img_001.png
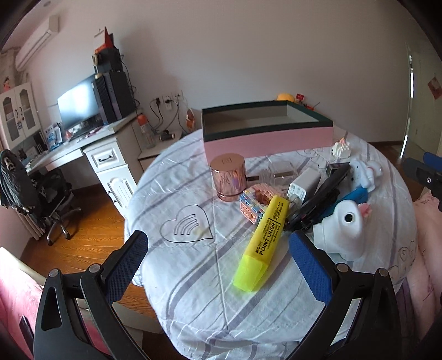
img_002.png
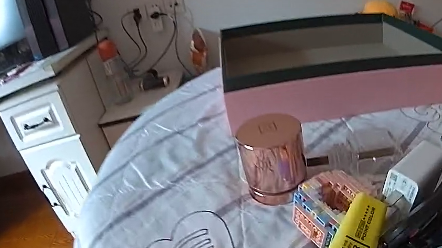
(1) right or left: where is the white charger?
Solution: Right
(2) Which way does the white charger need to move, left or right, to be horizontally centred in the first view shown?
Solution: Left
